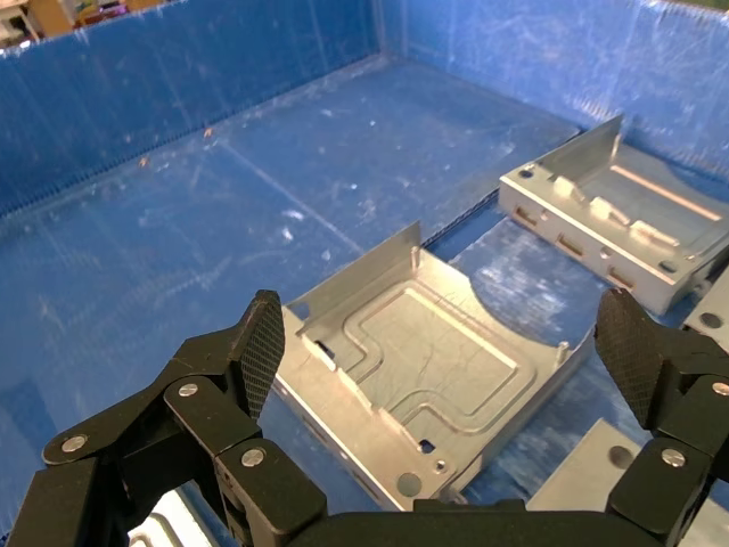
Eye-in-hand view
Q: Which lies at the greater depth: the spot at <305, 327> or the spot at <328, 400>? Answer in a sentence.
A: The more distant is the spot at <305, 327>.
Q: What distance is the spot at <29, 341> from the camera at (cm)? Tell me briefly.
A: Around 27.6 cm.
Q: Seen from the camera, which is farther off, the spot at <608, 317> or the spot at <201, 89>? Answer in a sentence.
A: The spot at <201, 89> is deeper.
